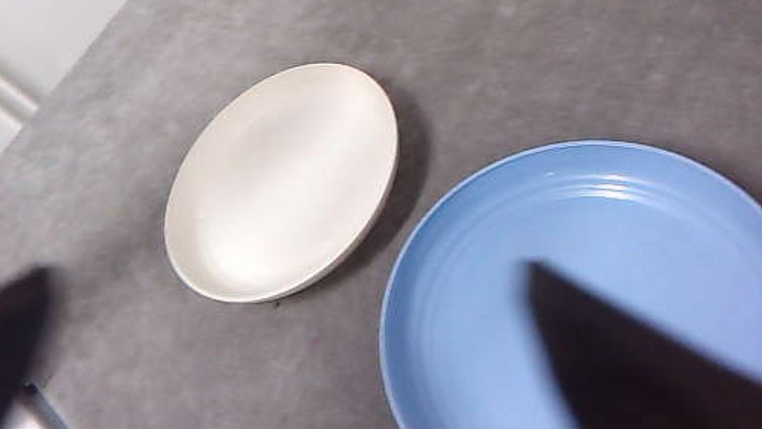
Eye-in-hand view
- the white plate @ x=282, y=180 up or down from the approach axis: Down.
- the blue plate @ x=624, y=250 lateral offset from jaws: Right by 170 millimetres.
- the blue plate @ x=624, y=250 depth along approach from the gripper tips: 198 millimetres.
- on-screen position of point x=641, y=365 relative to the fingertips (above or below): Below.
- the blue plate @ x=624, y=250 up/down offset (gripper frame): Down by 117 millimetres.
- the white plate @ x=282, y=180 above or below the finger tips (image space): Above.
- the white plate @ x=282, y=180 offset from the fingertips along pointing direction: 359 millimetres.
